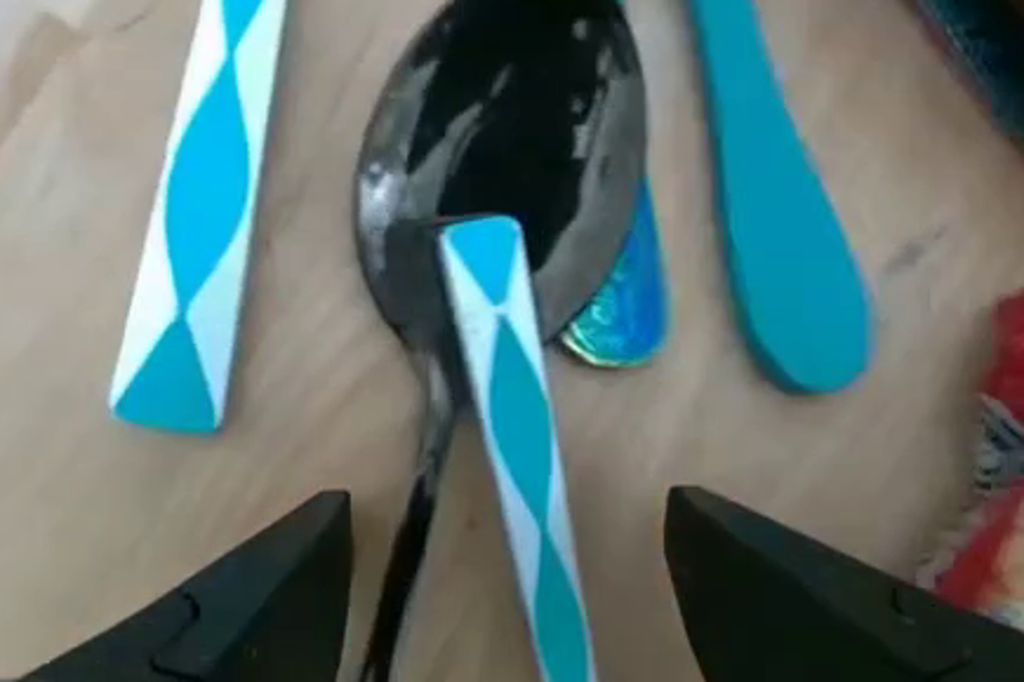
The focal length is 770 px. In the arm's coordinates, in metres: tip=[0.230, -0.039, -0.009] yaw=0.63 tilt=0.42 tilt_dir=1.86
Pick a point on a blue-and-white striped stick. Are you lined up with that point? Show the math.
Blue-and-white striped stick: at (521, 452)
Spot straight below the gripper: (503, 512)
Gap right in the picture: about 0.001 m
Gap up in the picture: about 0.009 m
Picture right, in the arm's axes = (cos(yaw), sin(yaw)) = (cos(0.63), sin(0.63)) = (0.808, 0.589)
Picture up, in the arm's axes = (-sin(yaw), cos(yaw)) = (-0.589, 0.808)
Move = gap right * picture right + gap up * picture up = 0.001 * (0.808, 0.589) + 0.009 * (-0.589, 0.808) = (-0.004, 0.008) m
New position = tip + move = (0.230, -0.039) + (-0.004, 0.008) = (0.226, -0.031) m
Distance to move = sqrt((-0.004)^2 + 0.008^2) = 0.009 m
Lined up (within 0.02 m)? 0.009 < 0.02, so yes
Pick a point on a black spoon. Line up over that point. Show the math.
Black spoon: at (497, 123)
Spot straight below the gripper: (503, 512)
Gap right in the picture: about -0.002 m
Gap up in the picture: about 0.055 m
Picture right, in the arm's axes = (cos(yaw), sin(yaw)) = (cos(0.63), sin(0.63)) = (0.808, 0.589)
Picture up, in the arm's axes = (-sin(yaw), cos(yaw)) = (-0.589, 0.808)
Move = gap right * picture right + gap up * picture up = -0.002 * (0.808, 0.589) + 0.055 * (-0.589, 0.808) = (-0.034, 0.043) m
New position = tip + move = (0.230, -0.039) + (-0.034, 0.043) = (0.196, 0.004) m
Distance to move = sqrt((-0.034)^2 + 0.043^2) = 0.055 m
Lined up before the move (within 0.02 m)? 0.055 >= 0.02, so no
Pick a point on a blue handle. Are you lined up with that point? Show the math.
Blue handle: at (768, 184)
Spot straight below the gripper: (503, 512)
Gap right in the picture: about 0.041 m
Gap up in the picture: about 0.049 m
Picture right, in the arm's axes = (cos(yaw), sin(yaw)) = (cos(0.63), sin(0.63)) = (0.808, 0.589)
Picture up, in the arm's axes = (-sin(yaw), cos(yaw)) = (-0.589, 0.808)
Move = gap right * picture right + gap up * picture up = 0.041 * (0.808, 0.589) + 0.049 * (-0.589, 0.808) = (0.004, 0.064) m
New position = tip + move = (0.230, -0.039) + (0.004, 0.064) = (0.234, 0.025) m
Distance to move = sqrt(0.004^2 + 0.064^2) = 0.064 m
Lined up (within 0.02 m)? 0.064 >= 0.02, so no
